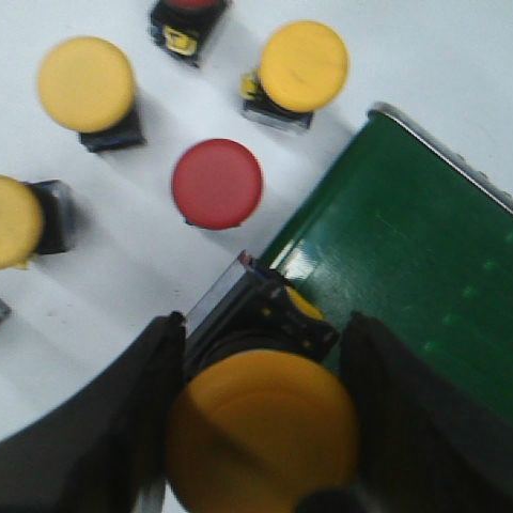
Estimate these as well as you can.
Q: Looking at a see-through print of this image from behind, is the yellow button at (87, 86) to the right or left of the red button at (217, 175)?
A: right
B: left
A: A
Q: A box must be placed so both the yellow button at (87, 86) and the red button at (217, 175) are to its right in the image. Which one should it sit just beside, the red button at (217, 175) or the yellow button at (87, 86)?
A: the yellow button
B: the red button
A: A
